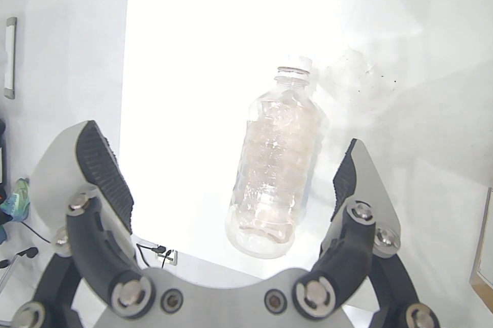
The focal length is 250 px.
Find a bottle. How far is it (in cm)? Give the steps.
Position in the image: (283, 122)
Edge pixels: (255, 256), (297, 57)
Size in the image = sqrt((297 - 255)^2 + (256 - 57)^2) = 203 px
True size ≈ 18.1 cm
Depth = focal length * true size / size in the image = 250 * 18.1 / 203 = 22.3 cm
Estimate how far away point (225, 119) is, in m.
0.283
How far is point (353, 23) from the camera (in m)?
0.230
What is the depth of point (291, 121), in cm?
20.9
